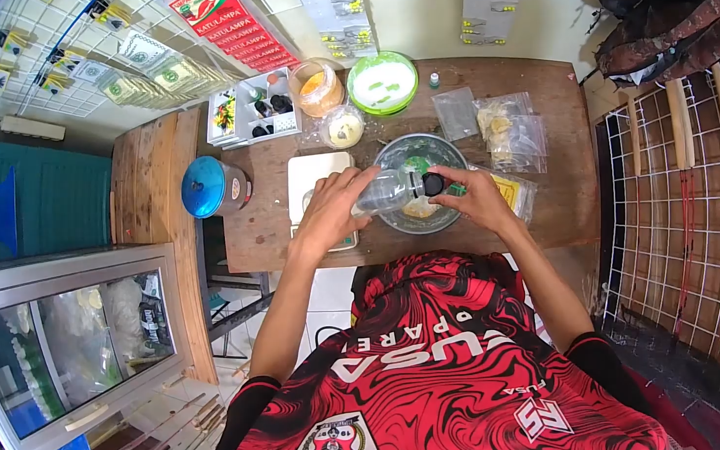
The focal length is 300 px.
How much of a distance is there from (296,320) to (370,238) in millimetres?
329

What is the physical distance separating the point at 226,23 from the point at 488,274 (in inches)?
23.59

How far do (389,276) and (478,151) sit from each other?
0.361m

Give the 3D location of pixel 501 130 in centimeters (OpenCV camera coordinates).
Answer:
(30.5, -21.1, 58.8)

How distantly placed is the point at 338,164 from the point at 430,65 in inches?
13.30

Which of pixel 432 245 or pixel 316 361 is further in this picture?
pixel 432 245

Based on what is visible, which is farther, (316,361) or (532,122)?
(532,122)

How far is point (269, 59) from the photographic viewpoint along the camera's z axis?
557mm

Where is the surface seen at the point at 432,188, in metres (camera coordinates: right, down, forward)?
(0.115, -0.059, 0.467)

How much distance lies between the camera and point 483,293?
404mm

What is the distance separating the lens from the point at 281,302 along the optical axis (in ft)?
1.290

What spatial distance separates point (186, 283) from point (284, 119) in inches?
19.60

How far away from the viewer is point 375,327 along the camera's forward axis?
379 mm

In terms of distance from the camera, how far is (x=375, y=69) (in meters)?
0.676

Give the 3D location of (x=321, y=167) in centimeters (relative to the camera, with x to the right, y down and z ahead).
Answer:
(-8.7, -12.5, 65.5)

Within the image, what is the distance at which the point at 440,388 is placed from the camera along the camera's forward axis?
23.7 cm

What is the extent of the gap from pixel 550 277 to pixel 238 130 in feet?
2.335

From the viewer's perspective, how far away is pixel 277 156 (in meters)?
0.728

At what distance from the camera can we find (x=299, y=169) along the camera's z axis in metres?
0.673

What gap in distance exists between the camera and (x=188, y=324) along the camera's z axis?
0.707 meters
